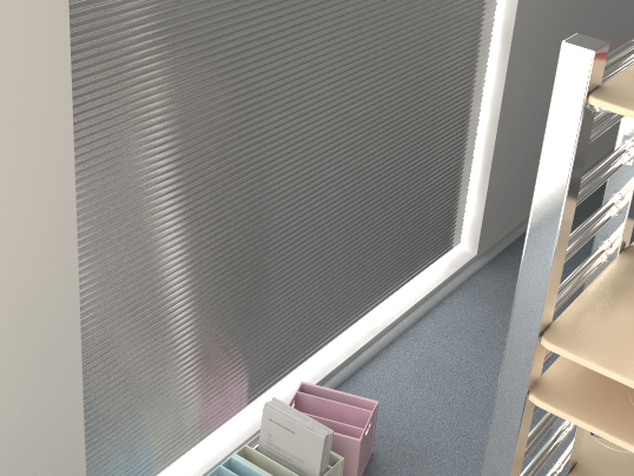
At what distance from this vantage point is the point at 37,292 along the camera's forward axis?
2245mm

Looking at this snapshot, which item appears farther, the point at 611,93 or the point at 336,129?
the point at 336,129

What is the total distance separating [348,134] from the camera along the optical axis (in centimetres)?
316

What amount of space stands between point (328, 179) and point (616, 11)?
206 centimetres

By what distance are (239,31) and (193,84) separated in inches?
7.4

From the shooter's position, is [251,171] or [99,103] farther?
[251,171]

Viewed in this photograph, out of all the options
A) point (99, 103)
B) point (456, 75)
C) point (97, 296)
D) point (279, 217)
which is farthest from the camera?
point (456, 75)

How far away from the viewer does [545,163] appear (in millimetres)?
2113

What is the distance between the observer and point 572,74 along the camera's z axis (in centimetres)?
200

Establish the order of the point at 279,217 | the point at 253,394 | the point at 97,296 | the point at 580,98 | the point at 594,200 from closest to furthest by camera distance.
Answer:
the point at 580,98, the point at 97,296, the point at 279,217, the point at 253,394, the point at 594,200

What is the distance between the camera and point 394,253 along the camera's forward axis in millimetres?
3718

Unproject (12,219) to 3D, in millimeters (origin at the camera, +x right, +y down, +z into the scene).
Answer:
(-591, -38, 2111)

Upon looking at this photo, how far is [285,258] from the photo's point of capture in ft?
10.3

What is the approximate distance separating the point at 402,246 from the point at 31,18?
6.67 ft

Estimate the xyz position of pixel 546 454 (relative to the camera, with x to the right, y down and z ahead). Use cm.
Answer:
(62, 58, 283)

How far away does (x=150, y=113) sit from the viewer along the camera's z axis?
2.42m

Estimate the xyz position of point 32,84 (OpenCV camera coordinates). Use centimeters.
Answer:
(-53, -29, 202)

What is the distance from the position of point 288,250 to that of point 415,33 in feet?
2.62

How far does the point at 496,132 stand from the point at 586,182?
5.39ft

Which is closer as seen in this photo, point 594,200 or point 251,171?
point 251,171

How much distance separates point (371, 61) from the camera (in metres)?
3.11

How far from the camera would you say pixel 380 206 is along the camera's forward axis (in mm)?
3502

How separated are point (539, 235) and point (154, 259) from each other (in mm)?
975
